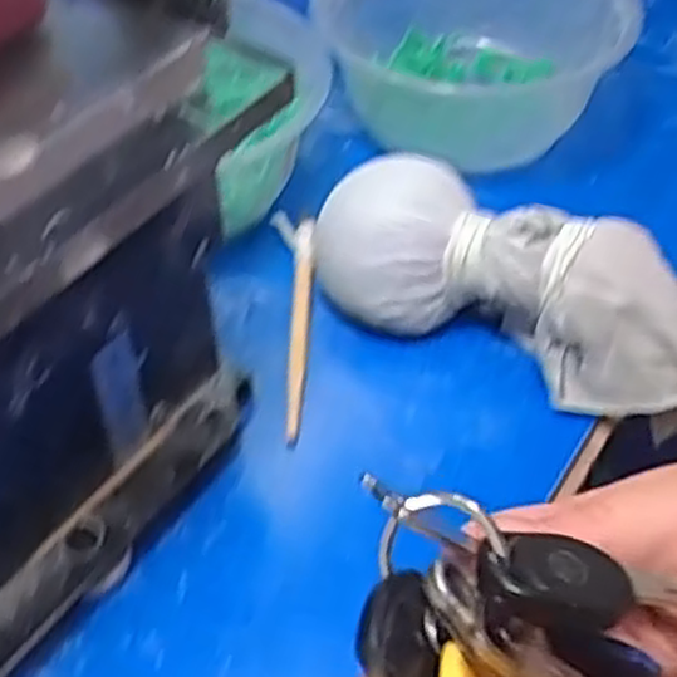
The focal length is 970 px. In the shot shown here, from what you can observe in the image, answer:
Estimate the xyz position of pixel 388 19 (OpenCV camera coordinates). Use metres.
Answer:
(0.024, -0.152, 0.456)

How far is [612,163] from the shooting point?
1.394 ft

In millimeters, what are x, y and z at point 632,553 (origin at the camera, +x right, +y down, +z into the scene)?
(65, 47, 217)

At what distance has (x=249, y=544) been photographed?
0.988 feet

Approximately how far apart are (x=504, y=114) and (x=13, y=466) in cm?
25.4

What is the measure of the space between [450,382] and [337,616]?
0.10m

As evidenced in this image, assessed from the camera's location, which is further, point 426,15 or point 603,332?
point 426,15

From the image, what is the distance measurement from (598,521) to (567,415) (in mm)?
114

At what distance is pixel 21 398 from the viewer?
0.789ft

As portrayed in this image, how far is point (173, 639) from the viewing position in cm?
28.2

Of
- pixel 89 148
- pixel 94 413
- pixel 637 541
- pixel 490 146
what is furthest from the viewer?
pixel 490 146

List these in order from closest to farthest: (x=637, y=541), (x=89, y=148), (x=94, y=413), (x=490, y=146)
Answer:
1. (x=89, y=148)
2. (x=637, y=541)
3. (x=94, y=413)
4. (x=490, y=146)

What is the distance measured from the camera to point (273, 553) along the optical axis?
0.30 m

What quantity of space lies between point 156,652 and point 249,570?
3.5 centimetres

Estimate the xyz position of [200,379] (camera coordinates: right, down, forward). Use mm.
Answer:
(-47, 14, 327)

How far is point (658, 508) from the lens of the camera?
0.22 metres

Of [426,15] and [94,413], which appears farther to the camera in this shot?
[426,15]

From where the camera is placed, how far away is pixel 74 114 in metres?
0.20

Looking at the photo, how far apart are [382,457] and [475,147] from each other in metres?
0.17

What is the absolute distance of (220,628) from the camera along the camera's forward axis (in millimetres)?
283

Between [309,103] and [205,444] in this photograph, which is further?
[309,103]

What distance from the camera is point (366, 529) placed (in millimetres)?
305

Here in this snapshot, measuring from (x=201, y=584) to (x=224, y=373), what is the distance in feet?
0.24
